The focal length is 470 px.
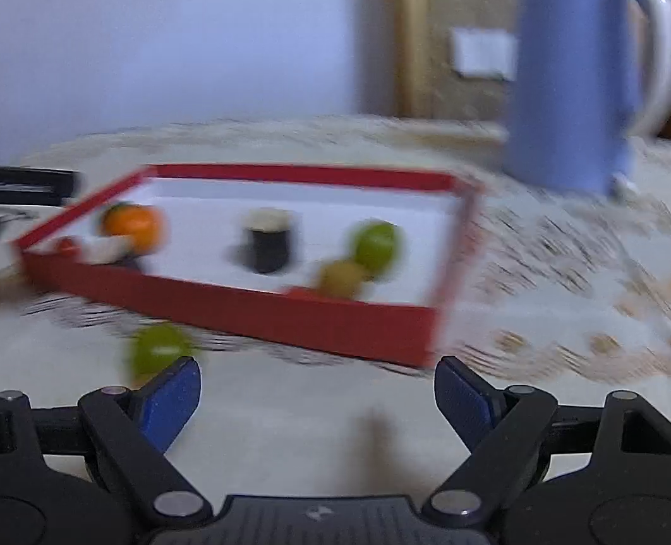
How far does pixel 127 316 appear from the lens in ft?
0.90

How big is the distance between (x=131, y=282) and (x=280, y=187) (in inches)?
7.25

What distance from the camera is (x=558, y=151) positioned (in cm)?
40.4

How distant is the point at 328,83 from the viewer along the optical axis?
1007 mm

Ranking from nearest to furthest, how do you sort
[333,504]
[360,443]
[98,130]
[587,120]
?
1. [333,504]
2. [360,443]
3. [587,120]
4. [98,130]

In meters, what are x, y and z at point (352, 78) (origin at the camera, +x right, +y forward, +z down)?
(0.040, 1.000, -0.435)

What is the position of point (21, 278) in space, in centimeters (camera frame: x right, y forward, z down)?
(-25.4, 32.2, 0.7)

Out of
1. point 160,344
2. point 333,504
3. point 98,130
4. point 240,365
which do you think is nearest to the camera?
point 333,504

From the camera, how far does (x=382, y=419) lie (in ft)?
0.64

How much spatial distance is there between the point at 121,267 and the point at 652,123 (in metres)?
0.45

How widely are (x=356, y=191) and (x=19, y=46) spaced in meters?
1.19

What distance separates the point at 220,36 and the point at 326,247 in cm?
86.3

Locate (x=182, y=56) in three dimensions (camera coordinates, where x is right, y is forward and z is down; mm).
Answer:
(-359, 994, -510)

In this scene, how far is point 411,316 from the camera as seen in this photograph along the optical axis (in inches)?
8.35

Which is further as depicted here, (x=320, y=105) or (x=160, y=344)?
(x=320, y=105)

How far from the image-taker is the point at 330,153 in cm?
55.2

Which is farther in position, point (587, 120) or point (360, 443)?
point (587, 120)

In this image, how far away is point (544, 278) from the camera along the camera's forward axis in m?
0.28

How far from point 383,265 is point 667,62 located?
0.30 meters

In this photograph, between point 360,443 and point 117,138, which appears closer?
point 360,443

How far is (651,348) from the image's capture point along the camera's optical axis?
0.699 feet

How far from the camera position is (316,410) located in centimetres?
20.3

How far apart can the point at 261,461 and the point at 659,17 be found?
1.394ft
